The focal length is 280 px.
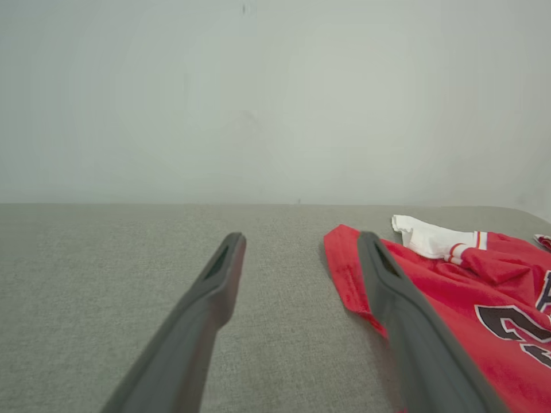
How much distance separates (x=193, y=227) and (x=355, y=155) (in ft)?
1.385

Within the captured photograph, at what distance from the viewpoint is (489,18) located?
0.536m

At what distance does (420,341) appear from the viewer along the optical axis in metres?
0.062

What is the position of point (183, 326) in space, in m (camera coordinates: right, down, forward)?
(-0.022, 0.028, 0.066)

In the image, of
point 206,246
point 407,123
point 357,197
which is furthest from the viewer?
point 357,197

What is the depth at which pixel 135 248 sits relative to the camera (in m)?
0.271

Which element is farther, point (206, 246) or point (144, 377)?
point (206, 246)

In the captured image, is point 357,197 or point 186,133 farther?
point 357,197

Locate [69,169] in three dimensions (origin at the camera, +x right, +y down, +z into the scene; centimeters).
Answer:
(-35.2, -6.4, 50.0)

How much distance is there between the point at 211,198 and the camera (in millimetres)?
583

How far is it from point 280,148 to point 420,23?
13.91 inches

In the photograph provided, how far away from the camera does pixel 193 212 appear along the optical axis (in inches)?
13.75

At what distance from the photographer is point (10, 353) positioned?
16.9 cm

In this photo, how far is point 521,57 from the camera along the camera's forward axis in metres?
0.589

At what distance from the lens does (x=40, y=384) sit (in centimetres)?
15.6

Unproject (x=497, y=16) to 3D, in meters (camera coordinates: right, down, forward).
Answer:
(0.453, -0.390, 0.538)

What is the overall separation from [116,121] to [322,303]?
45.0cm

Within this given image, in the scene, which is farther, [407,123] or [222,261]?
[407,123]

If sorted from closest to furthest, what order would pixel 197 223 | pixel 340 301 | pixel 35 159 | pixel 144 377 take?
pixel 144 377
pixel 340 301
pixel 197 223
pixel 35 159

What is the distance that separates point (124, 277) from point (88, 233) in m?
0.085

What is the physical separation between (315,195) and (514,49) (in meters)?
0.546

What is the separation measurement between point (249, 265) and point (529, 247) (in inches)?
12.45

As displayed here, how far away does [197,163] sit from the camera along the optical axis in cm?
54.4
